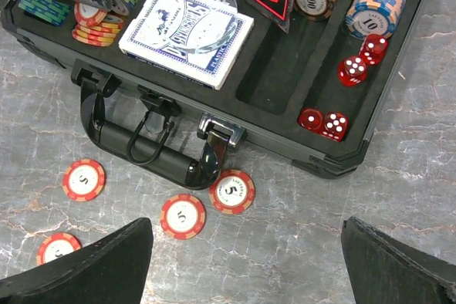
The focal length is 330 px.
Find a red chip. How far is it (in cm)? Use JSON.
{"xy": [62, 243], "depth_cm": 29.0}
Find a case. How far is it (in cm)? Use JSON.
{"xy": [282, 80], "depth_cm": 28.2}
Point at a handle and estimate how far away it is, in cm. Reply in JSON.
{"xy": [193, 173], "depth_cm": 27.8}
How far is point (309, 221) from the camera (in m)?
0.285
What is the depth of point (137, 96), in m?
0.319
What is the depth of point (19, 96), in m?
0.328
